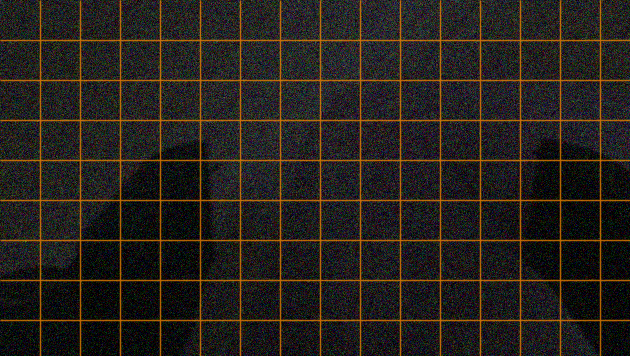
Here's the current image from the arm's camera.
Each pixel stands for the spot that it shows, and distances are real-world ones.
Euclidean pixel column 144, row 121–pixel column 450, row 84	7 cm
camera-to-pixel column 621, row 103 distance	12 cm
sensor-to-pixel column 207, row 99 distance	14 cm
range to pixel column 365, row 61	14 cm
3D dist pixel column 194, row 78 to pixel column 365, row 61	4 cm
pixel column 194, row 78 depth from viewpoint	14 cm
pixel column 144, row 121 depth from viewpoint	13 cm
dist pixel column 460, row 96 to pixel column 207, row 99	6 cm
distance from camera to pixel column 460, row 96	12 cm
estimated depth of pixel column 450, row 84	12 cm
